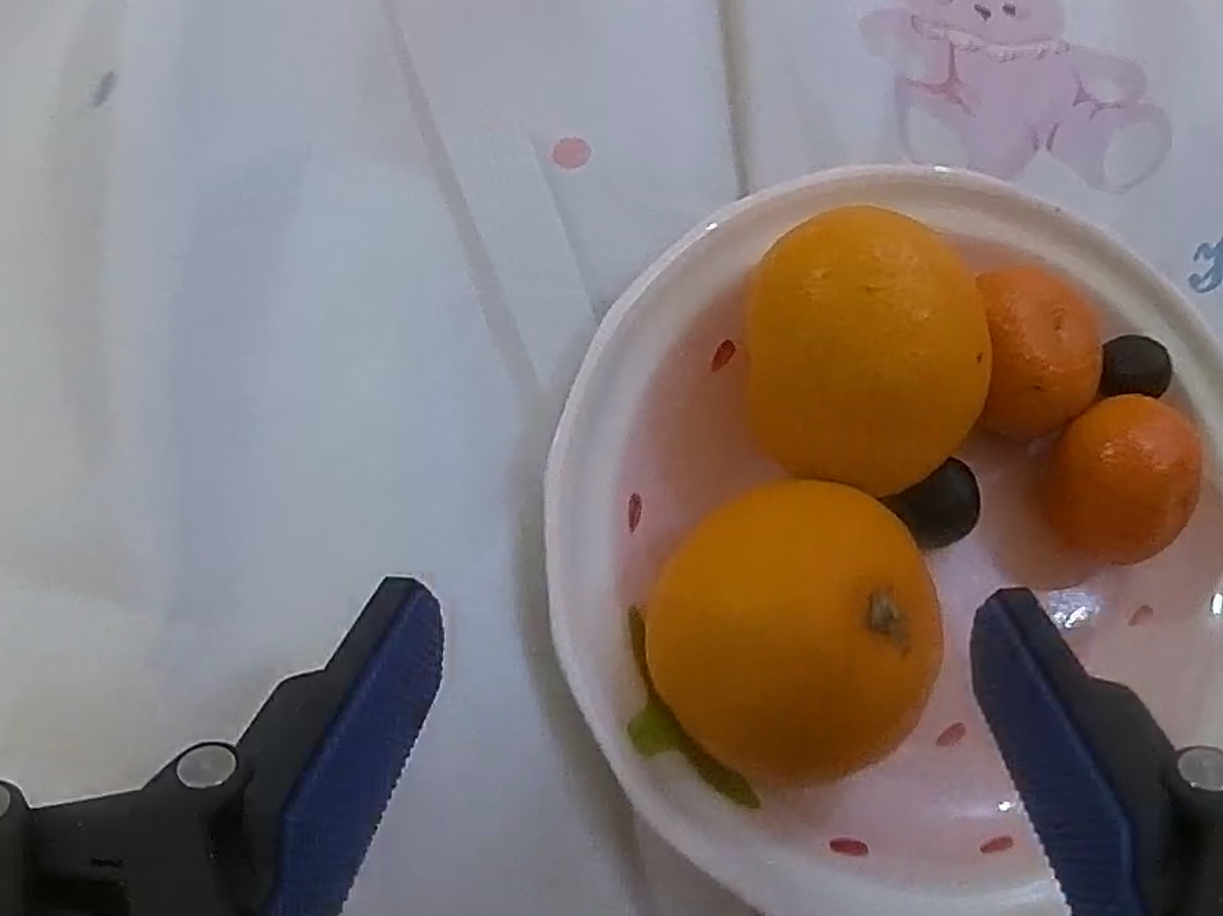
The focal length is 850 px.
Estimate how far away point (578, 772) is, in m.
0.164
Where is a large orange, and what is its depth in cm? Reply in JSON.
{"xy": [863, 315], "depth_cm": 16.5}
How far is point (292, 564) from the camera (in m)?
0.165
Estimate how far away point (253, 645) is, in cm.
15.5
